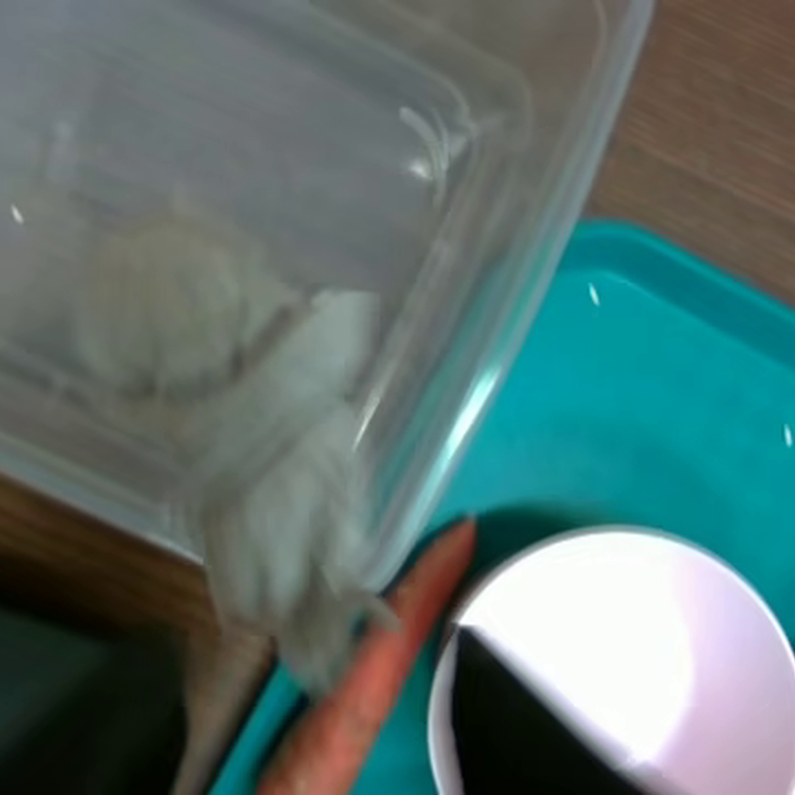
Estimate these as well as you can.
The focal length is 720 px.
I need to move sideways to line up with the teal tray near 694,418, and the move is 14.6 centimeters right.
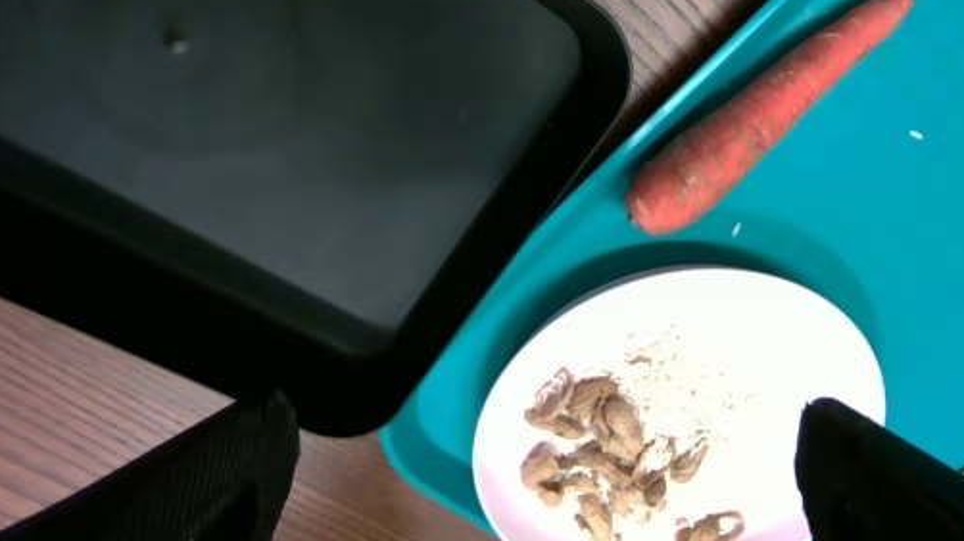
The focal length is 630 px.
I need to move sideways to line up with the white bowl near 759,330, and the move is 9.1 centimeters right.
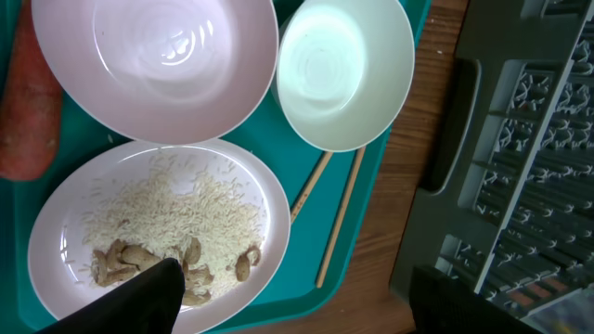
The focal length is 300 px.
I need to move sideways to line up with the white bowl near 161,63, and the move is 9.1 centimeters left.
